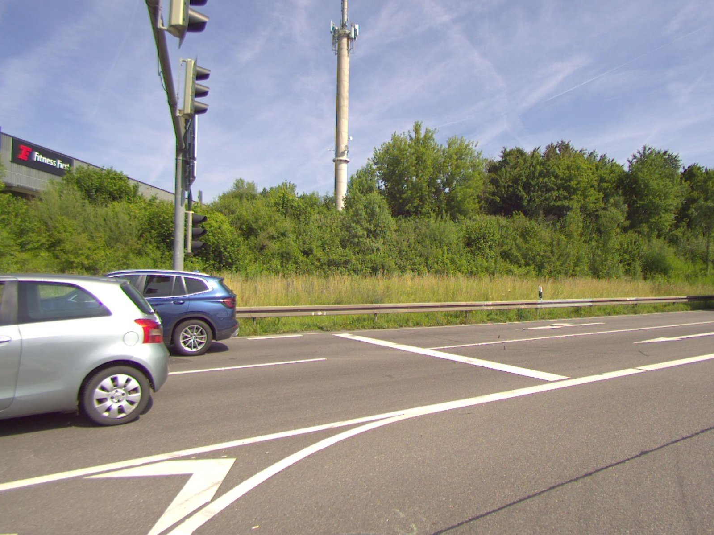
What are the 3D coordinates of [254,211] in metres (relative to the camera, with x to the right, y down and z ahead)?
(-7.46, -3.93, 32.20)

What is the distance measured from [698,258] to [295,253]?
149 feet

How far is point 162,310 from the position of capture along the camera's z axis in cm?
495

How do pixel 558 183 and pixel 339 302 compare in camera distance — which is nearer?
pixel 339 302

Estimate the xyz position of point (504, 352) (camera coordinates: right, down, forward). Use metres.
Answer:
(3.04, 1.68, 8.96)

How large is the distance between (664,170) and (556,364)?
196ft

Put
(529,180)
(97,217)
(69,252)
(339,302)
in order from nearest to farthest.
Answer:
(339,302), (69,252), (97,217), (529,180)

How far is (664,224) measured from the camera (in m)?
48.7

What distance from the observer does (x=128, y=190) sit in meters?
29.4

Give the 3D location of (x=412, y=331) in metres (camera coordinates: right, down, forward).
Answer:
(1.65, 1.81, 13.01)

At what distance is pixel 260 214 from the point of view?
31953 mm

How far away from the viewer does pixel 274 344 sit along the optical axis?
9.76 meters

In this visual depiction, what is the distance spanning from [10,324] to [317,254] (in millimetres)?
26934

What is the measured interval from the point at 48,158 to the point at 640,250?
6005cm

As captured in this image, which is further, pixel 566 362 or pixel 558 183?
pixel 558 183

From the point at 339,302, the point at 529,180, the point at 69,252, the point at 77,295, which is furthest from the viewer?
the point at 529,180

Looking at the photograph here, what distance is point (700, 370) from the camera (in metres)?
7.14

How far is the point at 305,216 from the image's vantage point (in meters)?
34.1

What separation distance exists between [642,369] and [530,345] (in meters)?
2.93

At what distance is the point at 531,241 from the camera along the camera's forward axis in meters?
39.9

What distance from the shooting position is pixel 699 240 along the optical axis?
46.0m

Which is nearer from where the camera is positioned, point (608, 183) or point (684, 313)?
point (684, 313)

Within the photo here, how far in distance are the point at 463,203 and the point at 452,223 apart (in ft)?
7.07
